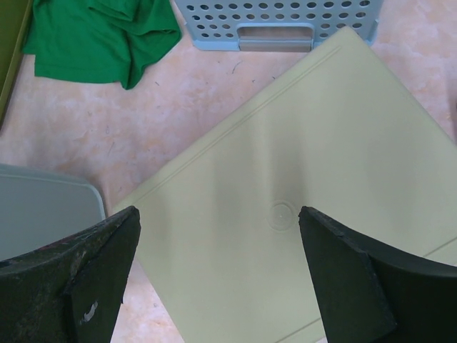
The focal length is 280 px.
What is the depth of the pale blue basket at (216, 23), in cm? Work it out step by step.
True span ≈ 19.5 cm
Edge pixels: (186, 25), (377, 25)
Span in pixels = 377 - 186 = 191 px
Depth = focal length · true span / span in pixels = 280 · 19.5 / 191 = 28.6 cm
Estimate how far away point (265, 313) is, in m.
0.225
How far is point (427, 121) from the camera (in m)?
0.203
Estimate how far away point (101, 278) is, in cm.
10.1
